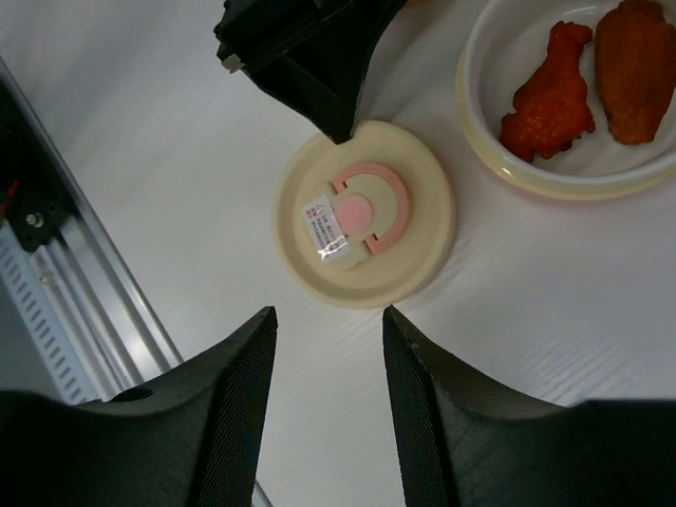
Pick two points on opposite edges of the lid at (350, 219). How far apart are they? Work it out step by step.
Real span: about 11.1 cm
Opposite edges: (275, 240), (451, 193)
Span in pixels = sqrt((451 - 275)^2 + (240 - 193)^2) = 182 px
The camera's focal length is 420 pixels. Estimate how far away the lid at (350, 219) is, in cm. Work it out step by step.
Depth = focal length * real span / span in pixels = 420 * 11.1 / 182 = 25.6 cm
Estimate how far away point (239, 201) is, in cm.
30.3
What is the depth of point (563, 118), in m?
0.187
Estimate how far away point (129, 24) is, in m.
0.350
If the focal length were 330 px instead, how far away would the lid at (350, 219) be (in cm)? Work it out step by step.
Depth = focal length * real span / span in pixels = 330 * 11.1 / 182 = 20.1 cm
